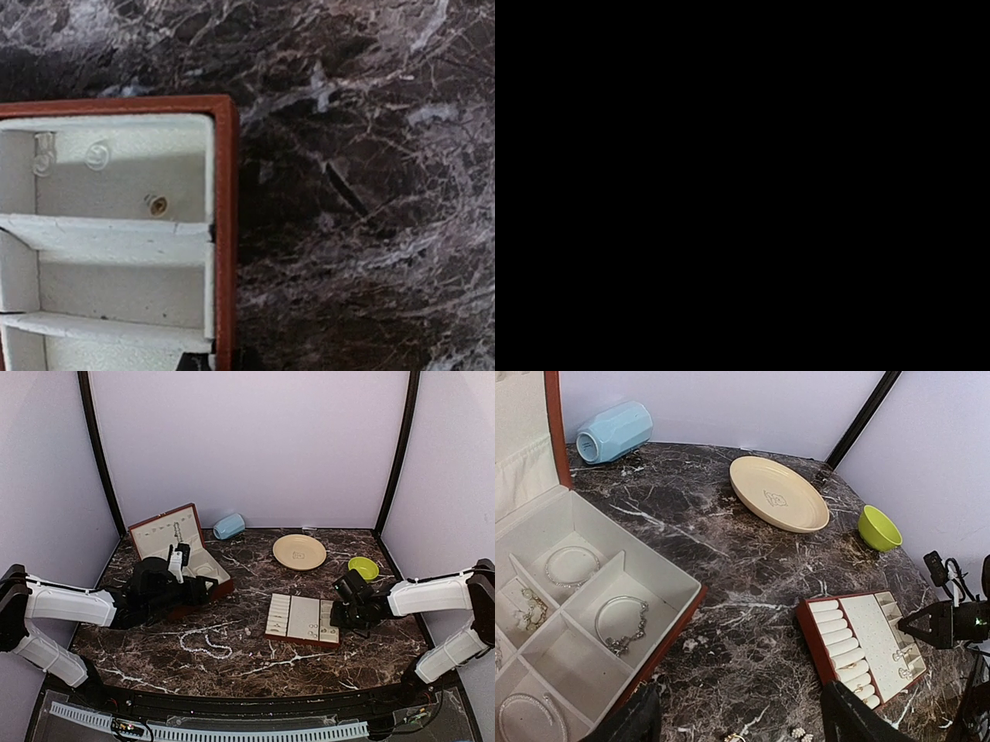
Operator: What's the camera's distance to the small stud @ <158, 205> (millimetres)?
Robot: 102 mm
Operator: Report the depth value at pixel <140, 158>. Give it in millimetres.
Robot: 102 mm
Operator: Pixel <192, 177> — depth (millimetres)?
Robot: 102 mm
Operator: What depth would a depth sensor at the camera report for pixel <36, 119> (millimetres)?
Robot: 87 mm
Operator: What distance is pixel <134, 338> from the camera at (millimetres)?
Robot: 90 mm
Operator: Can you tell how far pixel <410, 200> is from the camera (millimetres)?
Robot: 105 mm
